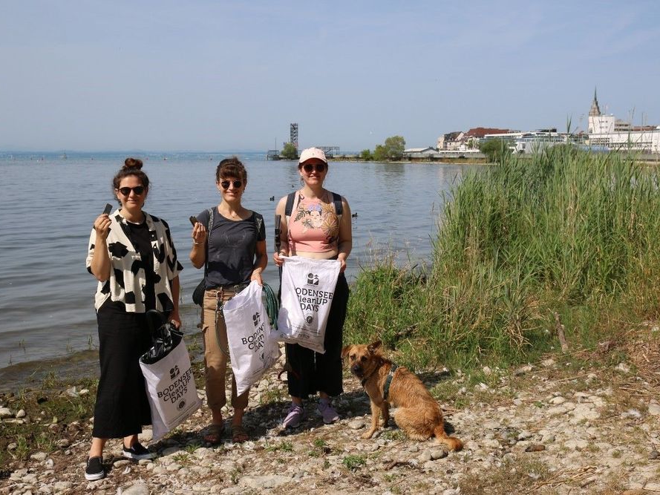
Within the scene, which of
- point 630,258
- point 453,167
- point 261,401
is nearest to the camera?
point 261,401

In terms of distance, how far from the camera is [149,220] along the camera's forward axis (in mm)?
4313

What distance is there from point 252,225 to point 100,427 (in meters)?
1.84

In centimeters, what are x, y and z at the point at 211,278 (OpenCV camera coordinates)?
(-92, 24, 453)

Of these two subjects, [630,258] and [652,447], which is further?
[630,258]

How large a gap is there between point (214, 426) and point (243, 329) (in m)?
0.91

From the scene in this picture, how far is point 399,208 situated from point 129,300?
25.1 m

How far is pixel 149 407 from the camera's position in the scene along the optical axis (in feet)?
14.4

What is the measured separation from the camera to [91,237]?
415cm

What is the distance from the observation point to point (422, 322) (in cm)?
651

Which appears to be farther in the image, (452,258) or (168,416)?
(452,258)

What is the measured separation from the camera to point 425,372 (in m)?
5.93

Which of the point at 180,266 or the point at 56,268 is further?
the point at 56,268

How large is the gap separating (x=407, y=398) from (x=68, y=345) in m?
5.85

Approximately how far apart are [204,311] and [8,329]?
244 inches

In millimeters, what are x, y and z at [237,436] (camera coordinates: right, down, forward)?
(-747, 1519, 4723)

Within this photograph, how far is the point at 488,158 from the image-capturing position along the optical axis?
10100 millimetres

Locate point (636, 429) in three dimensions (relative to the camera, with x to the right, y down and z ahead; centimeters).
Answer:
(223, 132, 427)

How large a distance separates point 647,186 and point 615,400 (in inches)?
150

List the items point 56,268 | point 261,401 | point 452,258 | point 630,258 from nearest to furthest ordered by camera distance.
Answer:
point 261,401 → point 630,258 → point 452,258 → point 56,268

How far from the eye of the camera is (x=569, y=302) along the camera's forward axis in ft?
23.6

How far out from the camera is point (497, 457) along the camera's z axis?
409 cm

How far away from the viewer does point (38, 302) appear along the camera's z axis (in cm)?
1078
